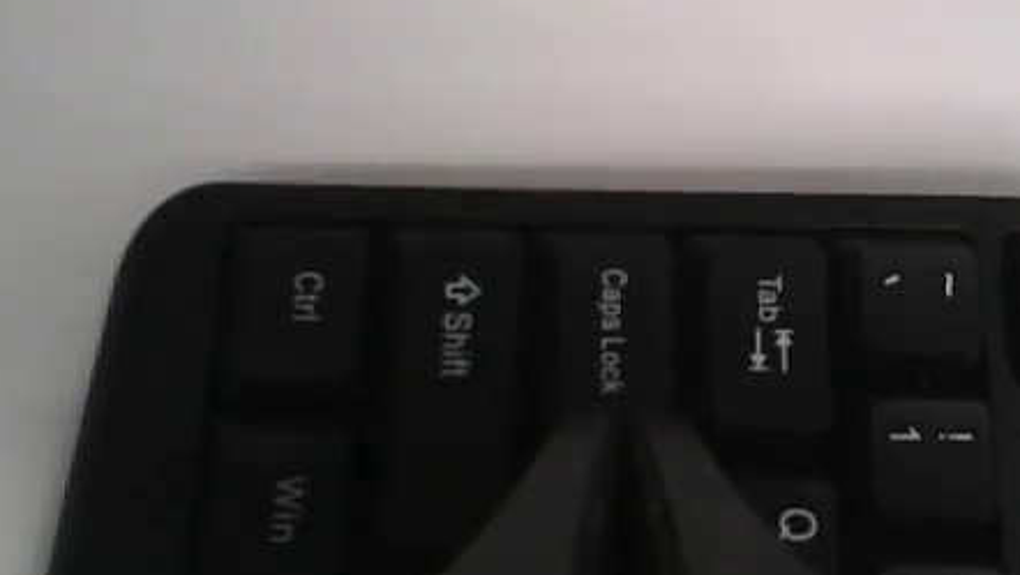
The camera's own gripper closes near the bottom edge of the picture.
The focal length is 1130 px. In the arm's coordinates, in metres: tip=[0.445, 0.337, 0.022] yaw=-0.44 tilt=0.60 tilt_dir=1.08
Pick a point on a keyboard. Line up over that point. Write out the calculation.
Keyboard: pixel (961, 393)
Spot straight below the gripper: (605, 541)
Error right in the picture ≈ 0.042 m
Error up in the picture ≈ 0.019 m
Picture right, in the arm's axes = (cos(yaw), sin(yaw)) = (cos(-0.44), sin(-0.44)) = (0.905, -0.426)
Picture up, in the arm's axes = (-sin(yaw), cos(yaw)) = (0.426, 0.905)
Move = error right * picture right + error up * picture up = 0.042 * (0.905, -0.426) + 0.019 * (0.426, 0.905) = (0.046, -0.001) m
Goal = tip + move = (0.445, 0.337) + (0.046, -0.001) = (0.491, 0.336) m
Distance to move = sqrt(0.046^2 + (-0.001)^2) = 0.046 m
Already lined up (within 0.02 m)? 0.046 >= 0.02, so no
